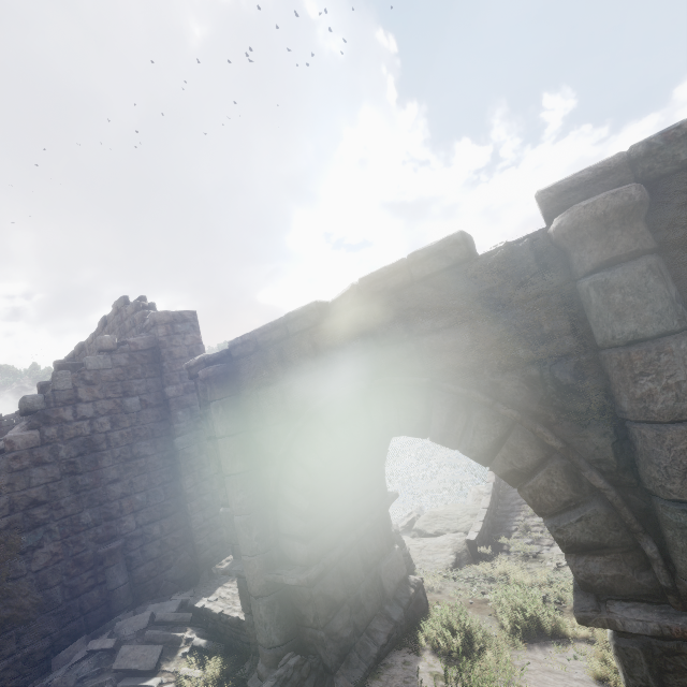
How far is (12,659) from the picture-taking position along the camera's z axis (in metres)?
6.48

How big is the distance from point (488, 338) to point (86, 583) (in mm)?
9848

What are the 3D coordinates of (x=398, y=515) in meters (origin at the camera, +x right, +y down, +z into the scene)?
(2.62, 8.17, 16.30)

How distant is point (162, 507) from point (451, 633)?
7.37 metres

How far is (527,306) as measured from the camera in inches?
133

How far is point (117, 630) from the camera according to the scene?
7027 millimetres

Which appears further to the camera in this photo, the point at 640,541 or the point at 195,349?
the point at 195,349

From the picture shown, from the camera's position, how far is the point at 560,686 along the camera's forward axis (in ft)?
15.4

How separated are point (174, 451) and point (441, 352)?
8676mm

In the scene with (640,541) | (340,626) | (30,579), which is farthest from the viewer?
(30,579)

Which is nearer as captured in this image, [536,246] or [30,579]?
[536,246]

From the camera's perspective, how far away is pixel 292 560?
17.6ft

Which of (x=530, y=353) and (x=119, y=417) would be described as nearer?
(x=530, y=353)

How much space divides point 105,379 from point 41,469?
233 cm

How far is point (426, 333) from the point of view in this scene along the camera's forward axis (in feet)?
13.1

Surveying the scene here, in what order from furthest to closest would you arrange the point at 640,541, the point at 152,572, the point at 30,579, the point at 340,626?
1. the point at 152,572
2. the point at 30,579
3. the point at 340,626
4. the point at 640,541

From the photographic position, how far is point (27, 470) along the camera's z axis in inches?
293

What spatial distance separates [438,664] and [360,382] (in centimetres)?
489

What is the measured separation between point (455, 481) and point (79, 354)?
21801 mm

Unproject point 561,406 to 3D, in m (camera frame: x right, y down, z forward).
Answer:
(2.08, 0.60, 3.27)

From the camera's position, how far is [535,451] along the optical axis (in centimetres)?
340

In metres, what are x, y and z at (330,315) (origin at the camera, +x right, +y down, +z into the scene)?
(-0.19, -0.40, 4.89)

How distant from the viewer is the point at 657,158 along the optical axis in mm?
2760
